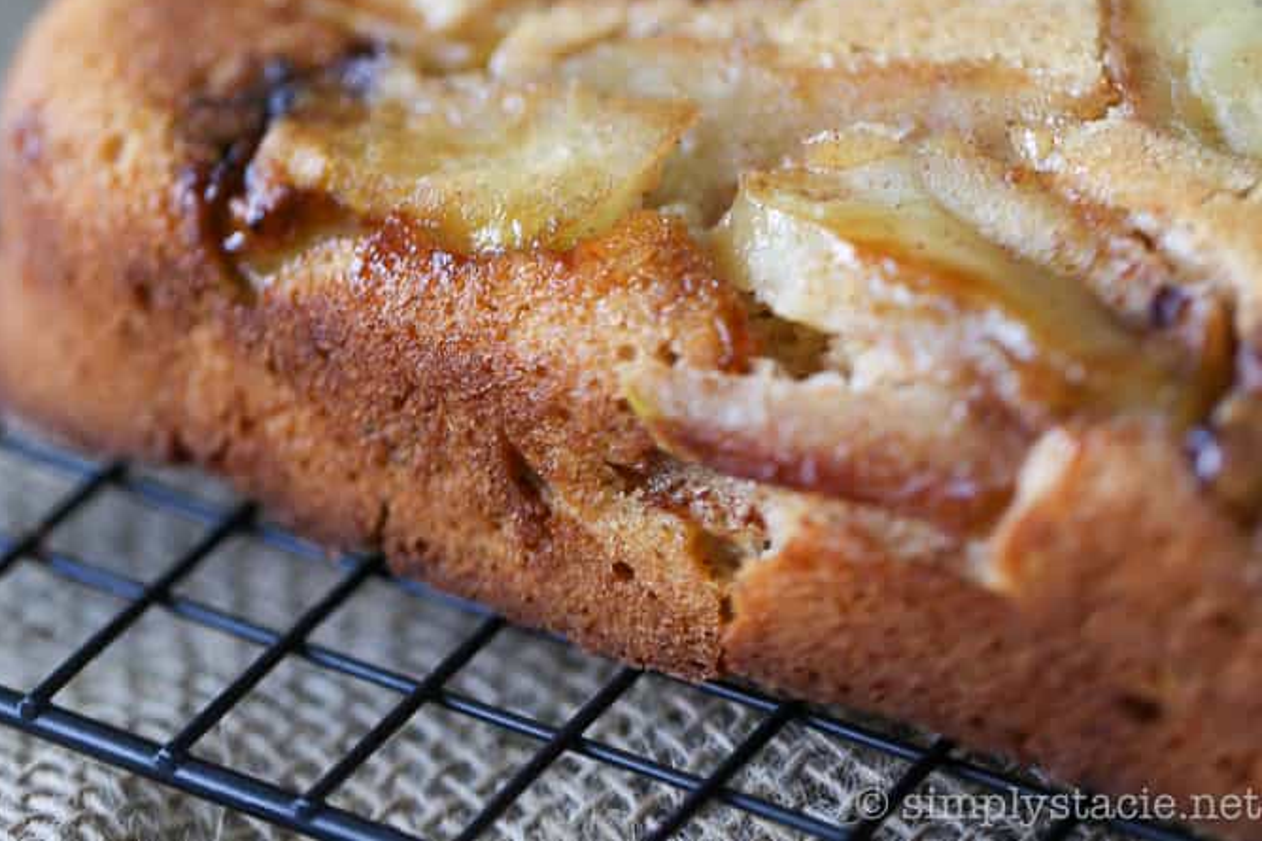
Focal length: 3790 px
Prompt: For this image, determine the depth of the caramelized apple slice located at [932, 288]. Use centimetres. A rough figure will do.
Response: Around 32 centimetres.

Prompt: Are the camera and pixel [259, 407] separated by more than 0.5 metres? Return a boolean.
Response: False

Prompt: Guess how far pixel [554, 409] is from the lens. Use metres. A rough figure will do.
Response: Around 0.34 metres.

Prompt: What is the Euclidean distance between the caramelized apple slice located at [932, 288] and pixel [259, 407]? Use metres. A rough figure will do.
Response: Around 0.07 metres.

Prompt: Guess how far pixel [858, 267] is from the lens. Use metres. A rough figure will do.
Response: Around 0.33 metres.

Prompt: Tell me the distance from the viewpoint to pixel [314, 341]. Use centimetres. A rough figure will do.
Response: Around 36 centimetres.

